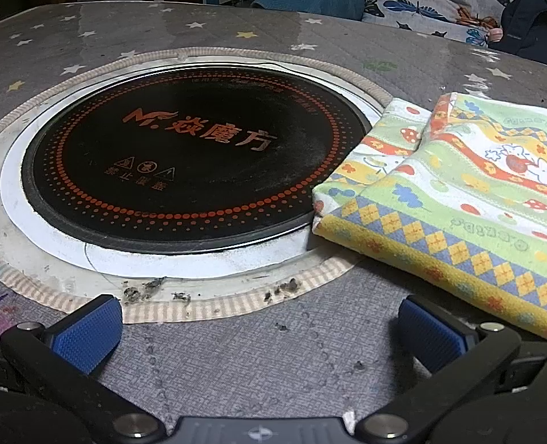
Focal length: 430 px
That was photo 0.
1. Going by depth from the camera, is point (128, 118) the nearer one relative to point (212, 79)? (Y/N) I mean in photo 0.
Y
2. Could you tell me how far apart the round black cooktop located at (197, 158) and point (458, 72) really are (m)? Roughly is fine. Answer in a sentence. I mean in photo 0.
Going straight from the round black cooktop located at (197, 158) to point (458, 72) covers 0.26 m.
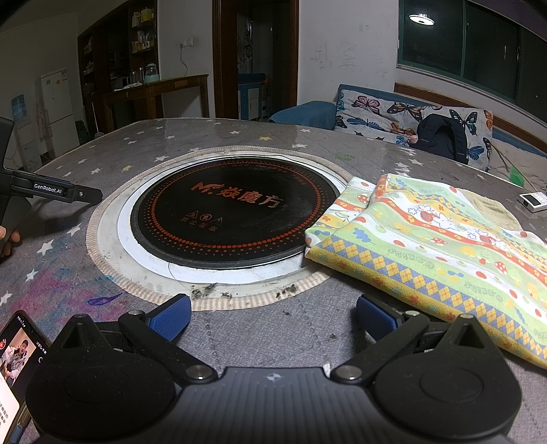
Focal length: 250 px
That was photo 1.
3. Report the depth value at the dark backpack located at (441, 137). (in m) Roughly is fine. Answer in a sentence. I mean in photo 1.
The camera is separated from the dark backpack located at (441, 137) by 1.03 m.
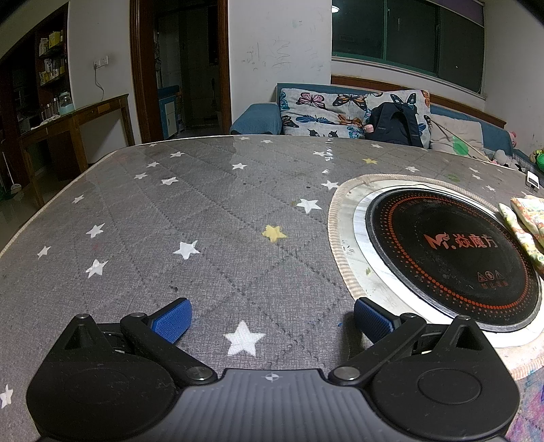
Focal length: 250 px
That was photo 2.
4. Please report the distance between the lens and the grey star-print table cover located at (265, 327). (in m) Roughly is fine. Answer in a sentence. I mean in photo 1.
The grey star-print table cover located at (265, 327) sits 0.13 m from the camera.
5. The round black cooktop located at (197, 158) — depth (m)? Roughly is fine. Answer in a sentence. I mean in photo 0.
Along the camera's viewing axis, the round black cooktop located at (197, 158) is 0.23 m out.
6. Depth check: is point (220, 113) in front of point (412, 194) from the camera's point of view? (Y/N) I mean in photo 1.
N
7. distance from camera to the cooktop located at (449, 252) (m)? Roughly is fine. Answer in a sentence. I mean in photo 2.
Seen from the camera, the cooktop located at (449, 252) lies at a depth of 0.19 m.
